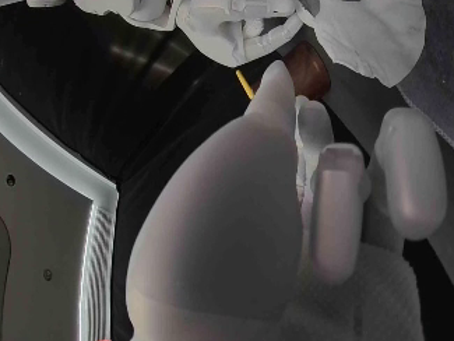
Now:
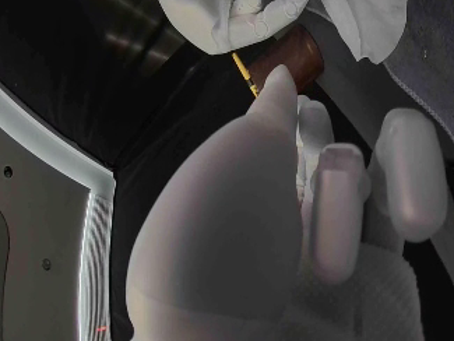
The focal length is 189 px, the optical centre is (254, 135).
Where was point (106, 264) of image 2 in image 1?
[108, 278]
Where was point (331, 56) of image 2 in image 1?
[339, 75]
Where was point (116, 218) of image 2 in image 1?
[119, 231]
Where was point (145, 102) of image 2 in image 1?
[149, 115]
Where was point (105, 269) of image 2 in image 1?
[107, 280]
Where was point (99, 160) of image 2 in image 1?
[103, 171]
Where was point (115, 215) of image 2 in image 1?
[117, 228]
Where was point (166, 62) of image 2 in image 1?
[171, 75]
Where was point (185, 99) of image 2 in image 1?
[189, 113]
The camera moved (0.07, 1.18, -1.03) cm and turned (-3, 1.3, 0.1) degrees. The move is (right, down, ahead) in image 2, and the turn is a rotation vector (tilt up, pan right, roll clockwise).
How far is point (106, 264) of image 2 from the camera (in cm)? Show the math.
Match in image 1: (108, 278)
Lens distortion: too large to triangulate
Depth ≈ 109.0 cm
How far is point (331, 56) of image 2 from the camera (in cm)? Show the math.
Match in image 1: (339, 75)
Lens distortion: too large to triangulate
Depth ≈ 25.7 cm
